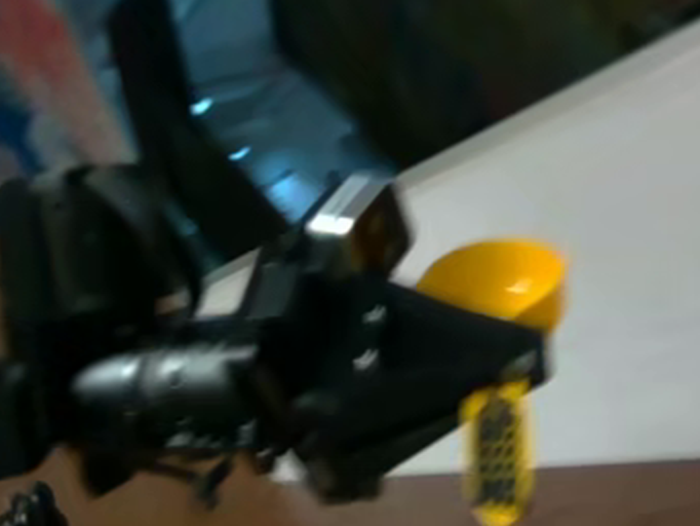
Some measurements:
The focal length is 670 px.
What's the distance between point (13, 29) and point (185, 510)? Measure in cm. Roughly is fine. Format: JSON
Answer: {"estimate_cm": 79}
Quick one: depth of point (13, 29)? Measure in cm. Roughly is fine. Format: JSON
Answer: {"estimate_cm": 104}
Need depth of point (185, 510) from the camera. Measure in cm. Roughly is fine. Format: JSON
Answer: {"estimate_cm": 105}
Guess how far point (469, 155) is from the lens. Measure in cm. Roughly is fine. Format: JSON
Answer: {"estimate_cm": 68}
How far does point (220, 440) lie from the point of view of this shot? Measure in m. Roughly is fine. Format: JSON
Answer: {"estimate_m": 0.25}
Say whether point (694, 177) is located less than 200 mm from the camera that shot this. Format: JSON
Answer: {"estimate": false}
